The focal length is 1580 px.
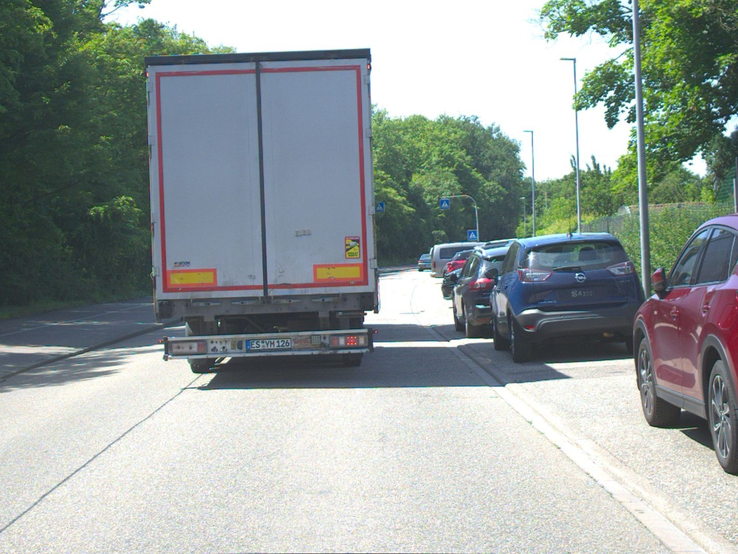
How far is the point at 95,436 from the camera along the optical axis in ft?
44.4

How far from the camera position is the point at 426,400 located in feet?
51.9

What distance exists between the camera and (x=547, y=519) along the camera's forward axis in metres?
8.82

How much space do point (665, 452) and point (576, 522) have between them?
9.28 ft

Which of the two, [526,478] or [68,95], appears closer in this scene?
[526,478]

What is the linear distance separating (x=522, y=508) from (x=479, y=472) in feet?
5.18

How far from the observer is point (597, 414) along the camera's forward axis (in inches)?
550

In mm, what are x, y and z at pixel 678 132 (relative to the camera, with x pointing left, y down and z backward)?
(-6590, -3068, -33827)

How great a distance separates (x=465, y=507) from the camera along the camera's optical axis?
30.3ft

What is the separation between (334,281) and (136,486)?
24.1ft

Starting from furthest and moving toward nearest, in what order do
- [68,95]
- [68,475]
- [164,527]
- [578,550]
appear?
1. [68,95]
2. [68,475]
3. [164,527]
4. [578,550]

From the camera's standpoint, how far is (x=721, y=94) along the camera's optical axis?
32.9 metres

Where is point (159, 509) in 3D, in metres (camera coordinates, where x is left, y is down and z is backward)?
(1.23, 1.36, -9.29)

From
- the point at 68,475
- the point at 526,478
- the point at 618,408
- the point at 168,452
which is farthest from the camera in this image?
the point at 618,408

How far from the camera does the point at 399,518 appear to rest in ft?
29.1

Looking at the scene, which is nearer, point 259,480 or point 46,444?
point 259,480

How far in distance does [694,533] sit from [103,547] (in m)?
3.11

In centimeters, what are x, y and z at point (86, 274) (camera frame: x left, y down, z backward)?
(966, -6, -5388)

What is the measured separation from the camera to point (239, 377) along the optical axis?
19.1 metres

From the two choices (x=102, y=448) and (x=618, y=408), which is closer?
(x=102, y=448)

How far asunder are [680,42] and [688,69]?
2.42 meters

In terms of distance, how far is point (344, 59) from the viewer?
57.3 ft

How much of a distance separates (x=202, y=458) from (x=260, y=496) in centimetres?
183
